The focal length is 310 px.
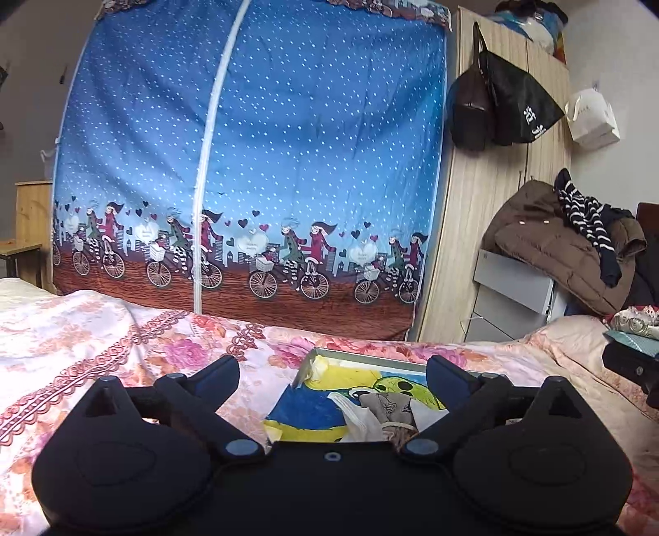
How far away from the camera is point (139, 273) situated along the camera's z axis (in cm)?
92.2

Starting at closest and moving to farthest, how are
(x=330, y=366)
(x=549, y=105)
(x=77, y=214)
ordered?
1. (x=330, y=366)
2. (x=549, y=105)
3. (x=77, y=214)

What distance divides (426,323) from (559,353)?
0.599 metres

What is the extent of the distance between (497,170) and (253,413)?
119.0 cm

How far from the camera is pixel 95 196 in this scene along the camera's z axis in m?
0.821

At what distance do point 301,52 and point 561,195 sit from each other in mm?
1131

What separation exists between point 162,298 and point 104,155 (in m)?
0.571

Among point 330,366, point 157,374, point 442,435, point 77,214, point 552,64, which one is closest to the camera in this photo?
point 442,435

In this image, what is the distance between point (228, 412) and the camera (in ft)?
1.146

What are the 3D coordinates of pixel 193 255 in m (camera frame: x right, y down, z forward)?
(-0.461, -0.093, 0.935)

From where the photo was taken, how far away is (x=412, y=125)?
968 mm

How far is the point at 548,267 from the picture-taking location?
72.8 centimetres

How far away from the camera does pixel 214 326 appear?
1.818 ft

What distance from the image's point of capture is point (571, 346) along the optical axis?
614mm

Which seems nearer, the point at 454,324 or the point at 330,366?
the point at 330,366

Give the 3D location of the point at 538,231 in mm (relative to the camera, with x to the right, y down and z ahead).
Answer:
(661, -171, 822)

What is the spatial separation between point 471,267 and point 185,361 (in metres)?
1.066

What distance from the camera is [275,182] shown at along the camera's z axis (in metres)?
0.924

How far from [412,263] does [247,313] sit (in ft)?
2.027

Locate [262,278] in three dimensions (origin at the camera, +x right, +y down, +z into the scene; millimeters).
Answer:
(-234, -19, 999)

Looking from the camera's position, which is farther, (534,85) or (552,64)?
(552,64)

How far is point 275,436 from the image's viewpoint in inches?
10.84

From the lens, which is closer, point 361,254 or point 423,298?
point 361,254
